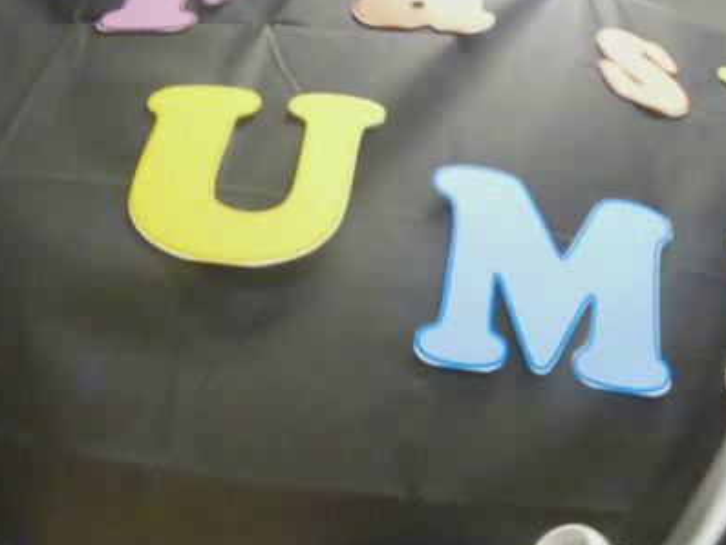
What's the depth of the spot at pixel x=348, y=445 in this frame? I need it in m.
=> about 0.692m
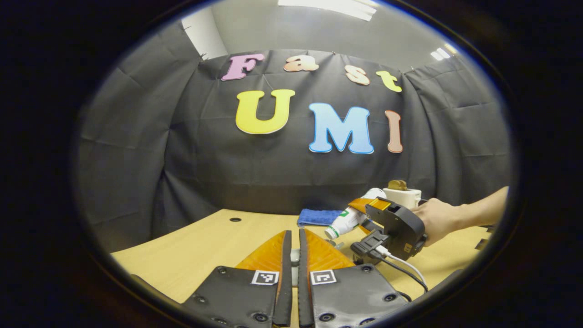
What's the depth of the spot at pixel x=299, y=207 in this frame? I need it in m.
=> about 0.770m
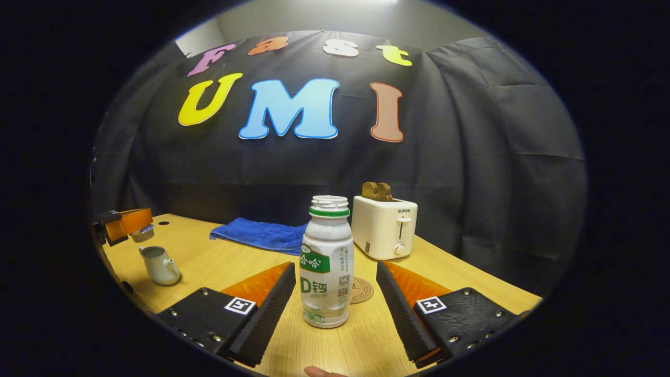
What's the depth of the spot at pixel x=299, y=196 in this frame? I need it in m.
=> about 0.560m
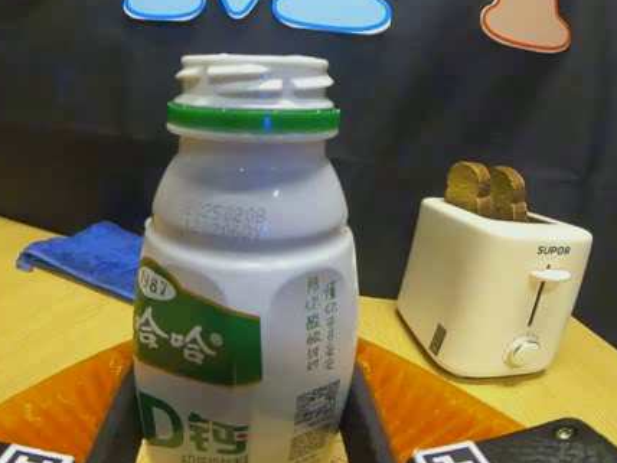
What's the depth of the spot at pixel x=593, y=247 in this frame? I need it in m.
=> about 0.579m
